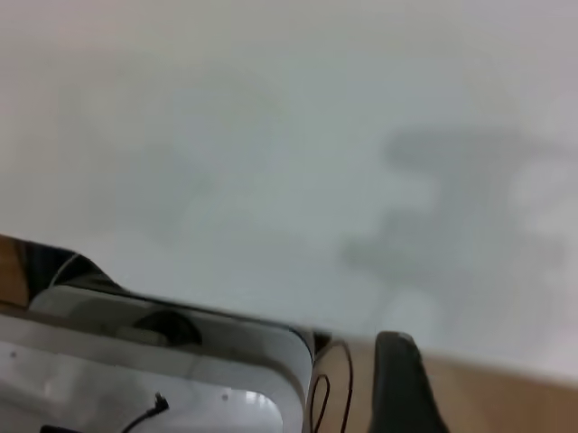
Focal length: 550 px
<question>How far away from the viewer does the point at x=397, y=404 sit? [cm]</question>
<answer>9.4cm.</answer>
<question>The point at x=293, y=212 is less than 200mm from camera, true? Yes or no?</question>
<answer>No.</answer>
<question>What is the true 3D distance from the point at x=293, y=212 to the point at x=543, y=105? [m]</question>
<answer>0.196m.</answer>
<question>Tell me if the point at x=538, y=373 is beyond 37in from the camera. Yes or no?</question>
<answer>No.</answer>
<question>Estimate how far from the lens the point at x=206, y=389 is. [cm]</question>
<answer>43.2cm.</answer>
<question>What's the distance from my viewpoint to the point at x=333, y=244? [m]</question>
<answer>0.426m.</answer>
